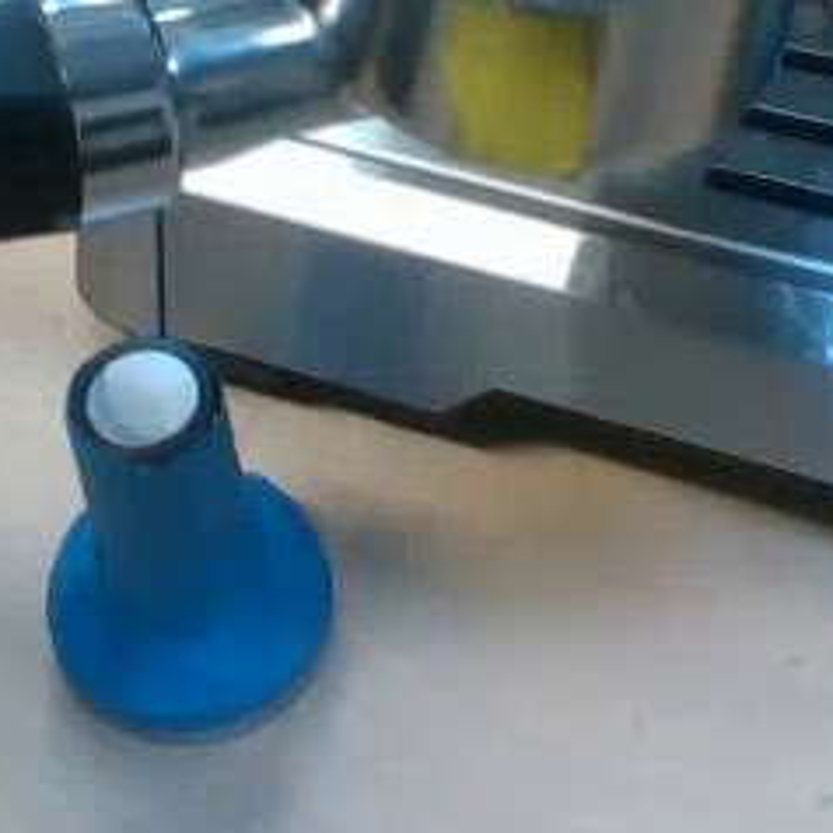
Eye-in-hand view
9 cm of clearance, enough for the blue tamper @ x=183, y=565? (yes/no)

Yes.

Give me the depth of the blue tamper @ x=183, y=565. (Unit: centimetres) A rough figure will do. Just the number.

35

